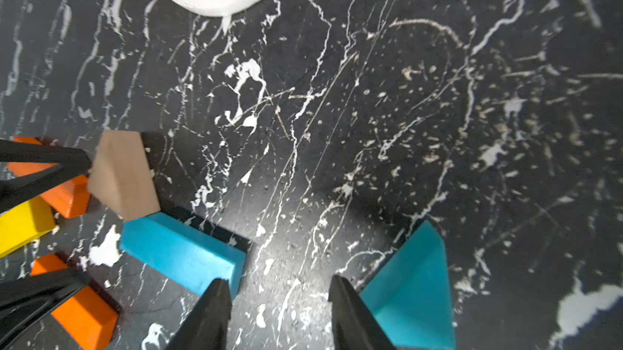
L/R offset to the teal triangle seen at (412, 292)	right by 5 centimetres
